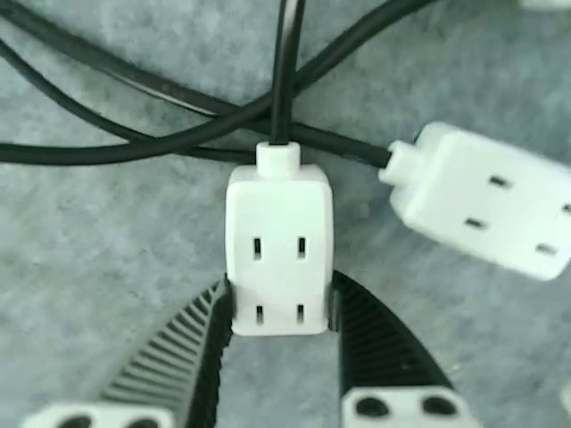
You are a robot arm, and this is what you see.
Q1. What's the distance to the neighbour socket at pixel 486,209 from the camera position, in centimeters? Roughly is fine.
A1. around 10 centimeters

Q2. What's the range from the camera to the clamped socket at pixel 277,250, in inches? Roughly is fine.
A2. around 4 inches

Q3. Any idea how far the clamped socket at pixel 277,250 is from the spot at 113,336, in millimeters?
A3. around 74 millimeters

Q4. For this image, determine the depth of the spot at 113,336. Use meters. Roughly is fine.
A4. around 0.13 meters

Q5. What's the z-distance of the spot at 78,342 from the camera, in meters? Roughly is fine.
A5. around 0.13 meters

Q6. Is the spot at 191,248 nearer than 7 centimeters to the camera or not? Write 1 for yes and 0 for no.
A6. 0

